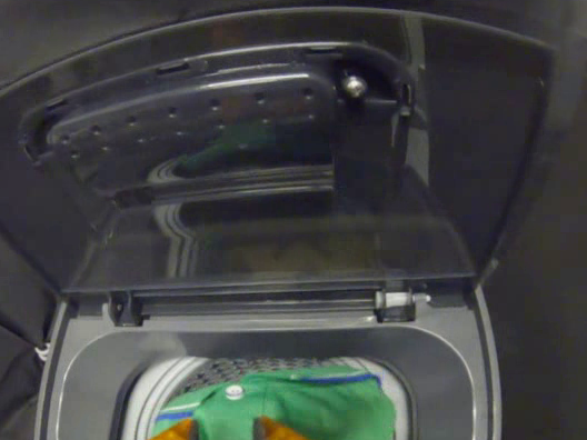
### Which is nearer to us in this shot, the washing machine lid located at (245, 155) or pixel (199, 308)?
washing machine lid located at (245, 155)

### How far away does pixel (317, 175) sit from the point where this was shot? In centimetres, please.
19.4

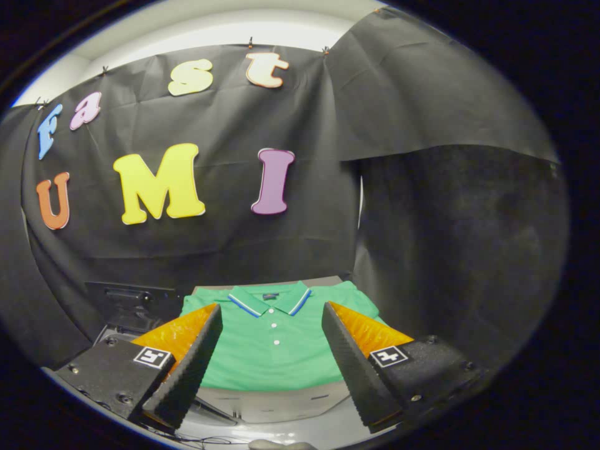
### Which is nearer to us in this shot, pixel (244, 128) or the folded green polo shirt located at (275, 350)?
folded green polo shirt located at (275, 350)

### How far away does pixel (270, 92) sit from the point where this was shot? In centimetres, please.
65.6

